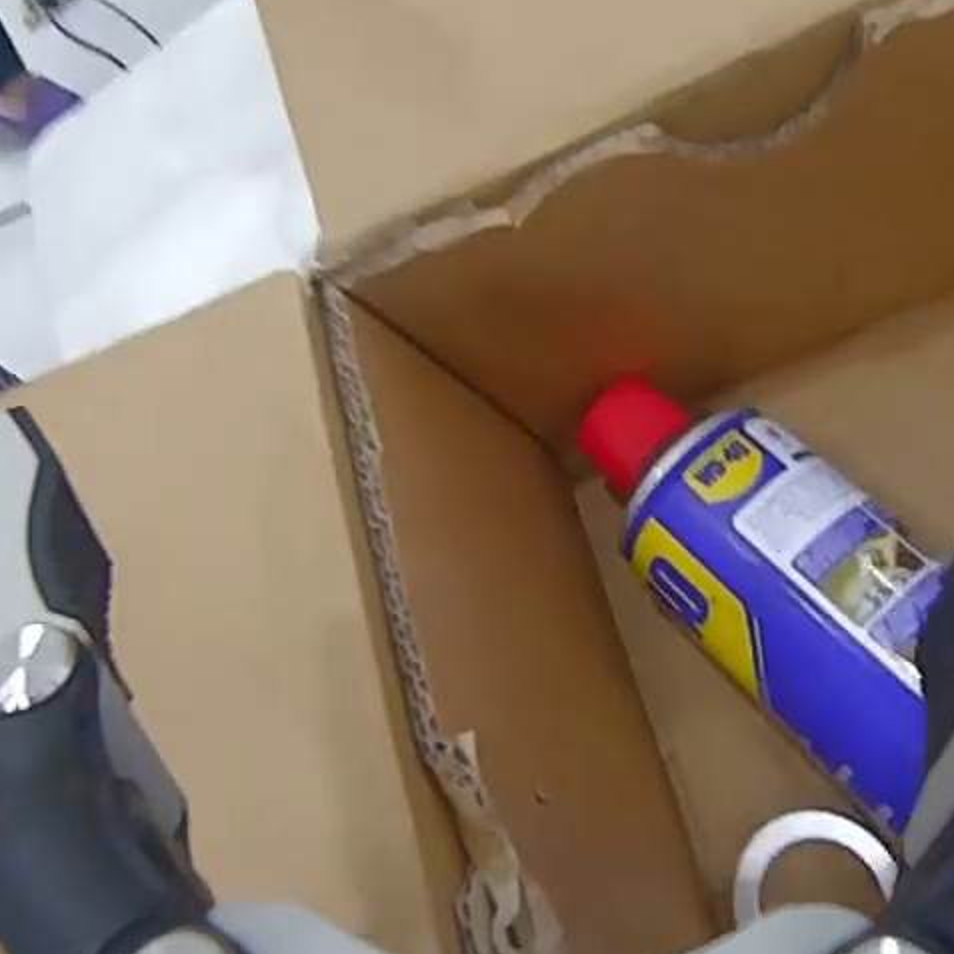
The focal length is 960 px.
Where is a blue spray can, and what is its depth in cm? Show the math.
Location: (771, 585)
Edge pixels: (707, 657), (864, 493)
Span in pixels = √((864 − 707)² + (657 − 493)²) = 227 px
Real span ≈ 6.3 cm
Distance = focal length × real span ÷ span in pixels = 960 × 6.3 ÷ 227 = 26.6 cm
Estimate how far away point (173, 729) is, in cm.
19.2
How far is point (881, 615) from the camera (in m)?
0.240
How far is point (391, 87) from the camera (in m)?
0.238
